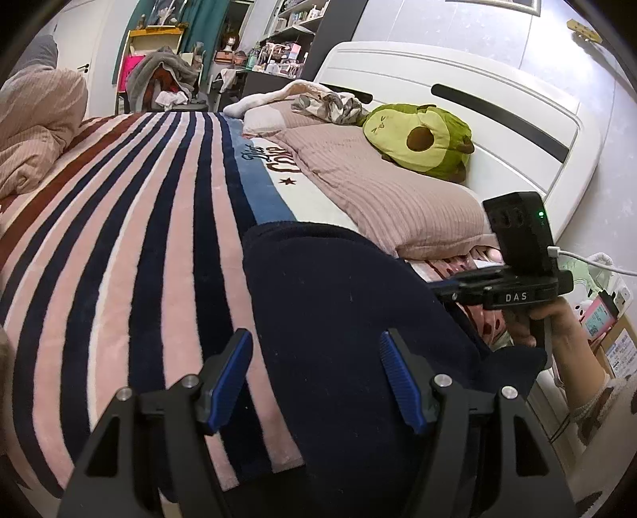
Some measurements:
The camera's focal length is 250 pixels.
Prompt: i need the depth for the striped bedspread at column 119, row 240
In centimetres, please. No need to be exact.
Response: 23

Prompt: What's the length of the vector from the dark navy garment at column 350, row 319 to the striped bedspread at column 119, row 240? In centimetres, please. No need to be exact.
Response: 29

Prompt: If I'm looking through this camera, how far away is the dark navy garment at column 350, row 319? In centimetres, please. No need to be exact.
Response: 15

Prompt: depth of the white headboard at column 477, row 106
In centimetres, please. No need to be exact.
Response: 51

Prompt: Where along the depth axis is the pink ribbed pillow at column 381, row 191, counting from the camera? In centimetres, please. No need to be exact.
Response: 39

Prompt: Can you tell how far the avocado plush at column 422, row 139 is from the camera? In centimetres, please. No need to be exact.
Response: 55

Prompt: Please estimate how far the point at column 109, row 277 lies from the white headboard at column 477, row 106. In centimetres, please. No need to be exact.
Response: 94

